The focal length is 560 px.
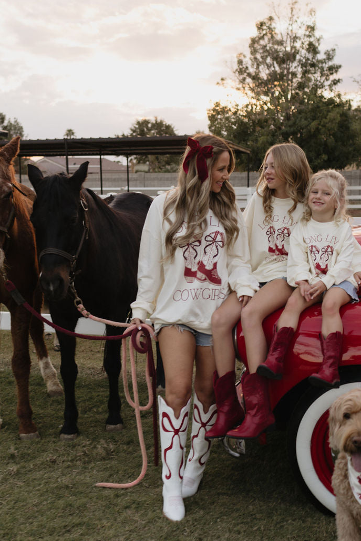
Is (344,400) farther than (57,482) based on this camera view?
No

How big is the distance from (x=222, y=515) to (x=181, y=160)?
2.03m

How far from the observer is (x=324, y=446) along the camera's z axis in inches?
112

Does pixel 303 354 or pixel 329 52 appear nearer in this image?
pixel 303 354

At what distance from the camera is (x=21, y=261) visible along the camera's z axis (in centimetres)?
418

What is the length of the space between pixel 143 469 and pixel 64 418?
103 centimetres

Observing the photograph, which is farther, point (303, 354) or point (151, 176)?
point (151, 176)

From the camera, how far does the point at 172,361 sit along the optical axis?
308cm

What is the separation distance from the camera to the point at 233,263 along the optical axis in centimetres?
321

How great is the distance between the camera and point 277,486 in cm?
330

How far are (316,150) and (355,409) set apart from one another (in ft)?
118

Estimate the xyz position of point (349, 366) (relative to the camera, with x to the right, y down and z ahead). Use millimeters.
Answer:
(844, 480, 2781)

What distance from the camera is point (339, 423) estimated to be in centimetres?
225

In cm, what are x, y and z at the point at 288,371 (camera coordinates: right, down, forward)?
(55, 51, 283)

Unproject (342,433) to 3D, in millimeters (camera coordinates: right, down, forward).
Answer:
(645, 648, 2203)

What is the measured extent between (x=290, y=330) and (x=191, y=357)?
1.99 ft

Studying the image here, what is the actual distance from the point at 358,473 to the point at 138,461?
180cm

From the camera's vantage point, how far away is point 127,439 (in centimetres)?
407

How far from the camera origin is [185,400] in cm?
311

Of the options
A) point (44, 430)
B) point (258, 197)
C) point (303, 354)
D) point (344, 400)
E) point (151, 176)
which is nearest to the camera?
point (344, 400)

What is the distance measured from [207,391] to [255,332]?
506 millimetres

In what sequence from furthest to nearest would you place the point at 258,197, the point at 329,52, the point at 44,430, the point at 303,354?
the point at 329,52 → the point at 44,430 → the point at 258,197 → the point at 303,354

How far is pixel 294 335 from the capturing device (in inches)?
112
